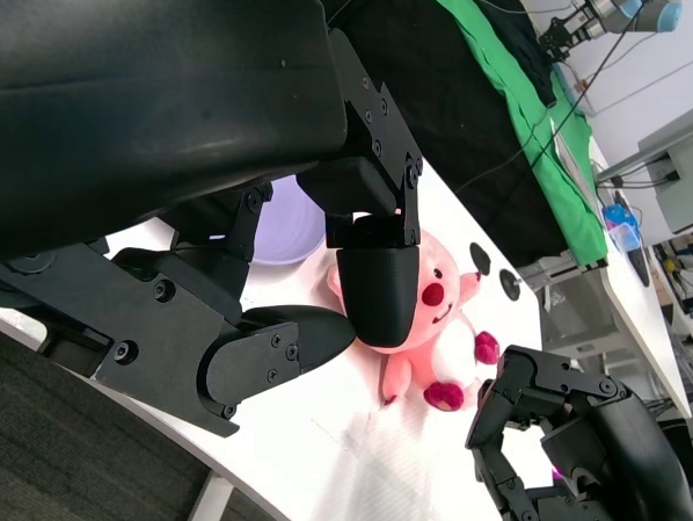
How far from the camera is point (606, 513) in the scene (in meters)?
0.23

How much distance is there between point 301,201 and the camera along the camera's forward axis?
446 millimetres

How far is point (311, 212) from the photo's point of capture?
442mm

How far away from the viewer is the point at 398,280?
0.456 ft

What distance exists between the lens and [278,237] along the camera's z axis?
41.2 cm

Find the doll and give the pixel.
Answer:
(435,327)

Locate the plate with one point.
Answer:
[289, 228]

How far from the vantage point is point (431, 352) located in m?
0.43

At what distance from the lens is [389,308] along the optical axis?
14.1 centimetres

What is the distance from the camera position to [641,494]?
0.720 ft
